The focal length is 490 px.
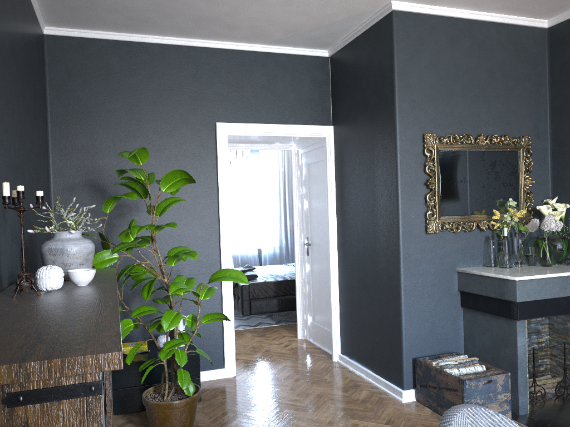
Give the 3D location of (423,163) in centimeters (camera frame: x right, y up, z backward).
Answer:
(106, 44, -378)

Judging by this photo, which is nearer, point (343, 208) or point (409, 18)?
point (409, 18)

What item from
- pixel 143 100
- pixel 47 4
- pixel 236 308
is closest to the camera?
pixel 47 4

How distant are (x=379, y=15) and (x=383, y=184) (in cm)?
131

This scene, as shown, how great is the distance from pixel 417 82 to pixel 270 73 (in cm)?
143

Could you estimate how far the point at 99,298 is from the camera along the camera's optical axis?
178cm

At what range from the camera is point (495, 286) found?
3515mm

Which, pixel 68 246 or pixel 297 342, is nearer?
pixel 68 246

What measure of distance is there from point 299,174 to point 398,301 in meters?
2.29

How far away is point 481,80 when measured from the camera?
3.96 metres

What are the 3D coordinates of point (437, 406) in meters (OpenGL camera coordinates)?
(1.07, -1.30, -3.48)

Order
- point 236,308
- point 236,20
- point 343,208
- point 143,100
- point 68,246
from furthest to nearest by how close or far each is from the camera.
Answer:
1. point 236,308
2. point 343,208
3. point 143,100
4. point 236,20
5. point 68,246

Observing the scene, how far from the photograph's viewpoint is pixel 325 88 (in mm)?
4750

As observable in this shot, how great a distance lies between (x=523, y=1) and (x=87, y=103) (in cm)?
351

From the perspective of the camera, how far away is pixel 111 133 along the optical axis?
4.11 meters

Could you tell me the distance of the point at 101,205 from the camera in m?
4.09

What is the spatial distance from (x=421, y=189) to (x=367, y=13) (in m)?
1.45

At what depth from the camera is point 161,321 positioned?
10.7 ft

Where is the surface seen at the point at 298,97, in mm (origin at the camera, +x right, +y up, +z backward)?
(129, 1170, -4659)

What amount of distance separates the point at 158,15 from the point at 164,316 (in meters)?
2.30

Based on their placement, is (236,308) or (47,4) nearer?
(47,4)

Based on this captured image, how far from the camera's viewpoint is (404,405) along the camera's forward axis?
365 centimetres

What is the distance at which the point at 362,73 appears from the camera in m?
4.17
